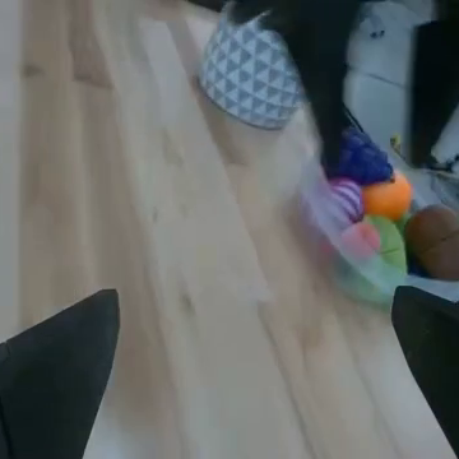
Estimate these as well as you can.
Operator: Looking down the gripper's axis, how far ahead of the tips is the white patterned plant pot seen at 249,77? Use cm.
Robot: Still 35.9 centimeters.
